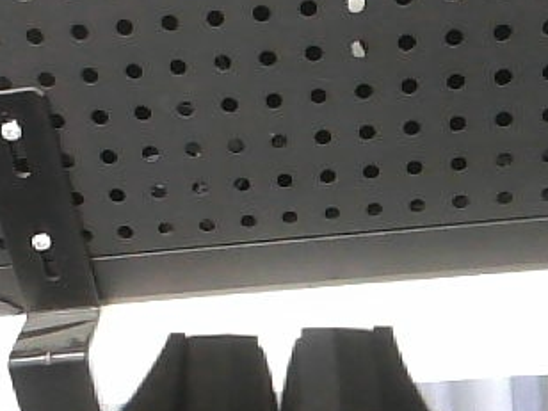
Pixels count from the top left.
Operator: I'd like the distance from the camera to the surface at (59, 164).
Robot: roughly 332 millimeters
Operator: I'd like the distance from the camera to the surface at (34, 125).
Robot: roughly 324 millimeters
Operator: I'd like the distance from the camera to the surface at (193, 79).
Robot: roughly 316 millimeters
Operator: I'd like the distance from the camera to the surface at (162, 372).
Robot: roughly 100 millimeters
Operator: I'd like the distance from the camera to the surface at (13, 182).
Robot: roughly 336 millimeters
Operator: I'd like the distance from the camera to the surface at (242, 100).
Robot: roughly 320 millimeters
